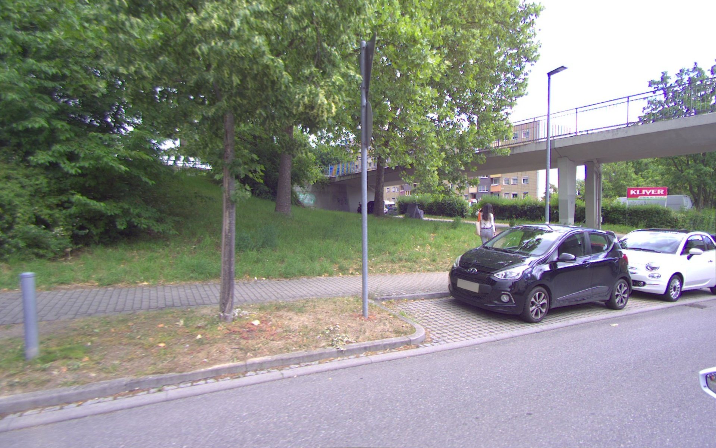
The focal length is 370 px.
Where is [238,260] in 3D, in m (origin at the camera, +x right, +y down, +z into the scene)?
(-2.67, 0.70, 8.03)

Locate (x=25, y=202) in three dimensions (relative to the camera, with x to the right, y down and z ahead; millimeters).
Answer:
(-6563, -456, 7185)

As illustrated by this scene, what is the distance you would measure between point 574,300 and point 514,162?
14746mm

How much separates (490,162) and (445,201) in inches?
434

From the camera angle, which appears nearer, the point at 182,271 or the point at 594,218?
the point at 182,271

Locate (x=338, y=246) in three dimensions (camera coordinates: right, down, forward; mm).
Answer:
(-649, 538, 10461)

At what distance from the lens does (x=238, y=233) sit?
9.26 m

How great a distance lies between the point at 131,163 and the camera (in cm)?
878

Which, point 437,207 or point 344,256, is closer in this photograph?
point 344,256

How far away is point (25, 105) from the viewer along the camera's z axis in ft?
25.4

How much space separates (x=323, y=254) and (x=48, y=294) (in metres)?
5.35

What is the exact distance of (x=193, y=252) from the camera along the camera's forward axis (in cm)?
797

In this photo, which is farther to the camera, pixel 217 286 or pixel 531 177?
pixel 531 177

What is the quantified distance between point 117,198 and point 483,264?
845 centimetres

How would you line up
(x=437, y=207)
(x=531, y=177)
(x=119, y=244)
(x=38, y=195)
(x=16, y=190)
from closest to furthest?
(x=16, y=190) < (x=38, y=195) < (x=119, y=244) < (x=437, y=207) < (x=531, y=177)

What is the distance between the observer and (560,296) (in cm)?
614

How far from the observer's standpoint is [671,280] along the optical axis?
7.96 m

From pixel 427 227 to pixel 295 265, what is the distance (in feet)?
27.3

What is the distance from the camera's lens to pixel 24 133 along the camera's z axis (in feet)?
24.6

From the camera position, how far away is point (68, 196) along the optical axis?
744 centimetres

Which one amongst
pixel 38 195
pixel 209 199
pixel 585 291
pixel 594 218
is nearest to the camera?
pixel 585 291

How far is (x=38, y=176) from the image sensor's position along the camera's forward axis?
7262 millimetres

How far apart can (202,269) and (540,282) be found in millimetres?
6207
